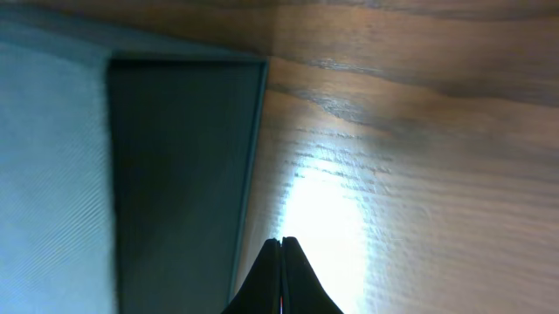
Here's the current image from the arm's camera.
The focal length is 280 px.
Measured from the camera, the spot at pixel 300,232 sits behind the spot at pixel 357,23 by 4 cm.
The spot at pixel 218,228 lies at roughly 14 cm from the camera.
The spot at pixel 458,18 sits 10 cm from the camera.
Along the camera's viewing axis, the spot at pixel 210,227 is 13 cm out.
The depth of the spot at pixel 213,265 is 14 cm.
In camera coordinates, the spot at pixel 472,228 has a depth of 12 cm.
